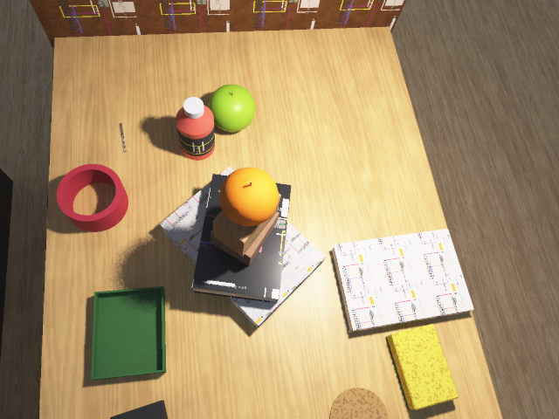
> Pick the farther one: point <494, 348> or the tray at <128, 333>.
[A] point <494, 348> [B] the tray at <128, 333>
A
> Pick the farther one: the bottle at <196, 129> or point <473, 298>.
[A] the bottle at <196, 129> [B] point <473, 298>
B
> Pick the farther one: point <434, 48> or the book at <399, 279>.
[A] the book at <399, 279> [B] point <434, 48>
B
